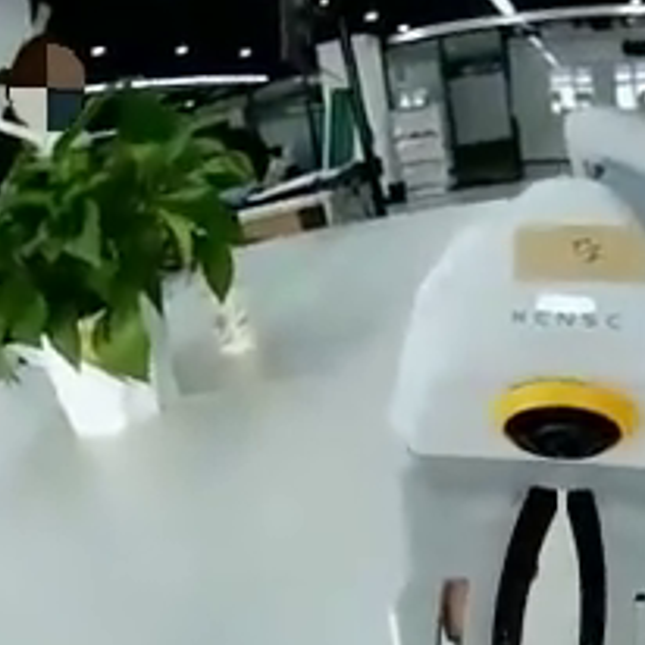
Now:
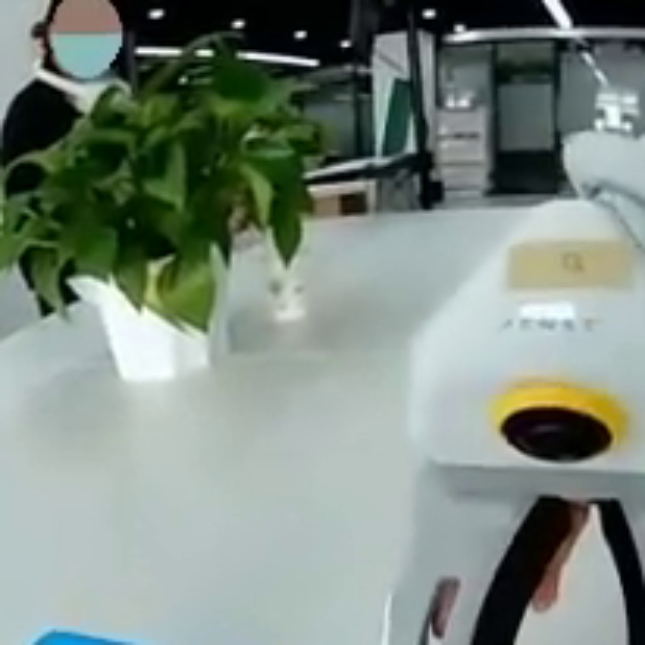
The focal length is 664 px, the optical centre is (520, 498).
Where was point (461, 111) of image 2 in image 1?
[415, 109]
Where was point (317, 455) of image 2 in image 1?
[260, 497]
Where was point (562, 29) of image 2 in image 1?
[505, 16]
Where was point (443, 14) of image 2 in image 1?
[384, 15]
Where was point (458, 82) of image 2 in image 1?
[410, 81]
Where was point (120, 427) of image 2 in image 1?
[83, 483]
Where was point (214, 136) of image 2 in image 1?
[132, 183]
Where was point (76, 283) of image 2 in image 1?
[14, 350]
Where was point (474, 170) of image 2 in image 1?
[433, 168]
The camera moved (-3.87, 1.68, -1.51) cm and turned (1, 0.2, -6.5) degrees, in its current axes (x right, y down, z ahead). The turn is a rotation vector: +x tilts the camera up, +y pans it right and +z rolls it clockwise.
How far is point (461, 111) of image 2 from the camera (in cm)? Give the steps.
Same point in image 1: (415, 109)
Lens distortion: too large to triangulate
Depth ≈ 529.8 cm
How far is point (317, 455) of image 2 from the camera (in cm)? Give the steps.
Same point in image 1: (260, 497)
Lens distortion: too large to triangulate
Depth ≈ 45.0 cm
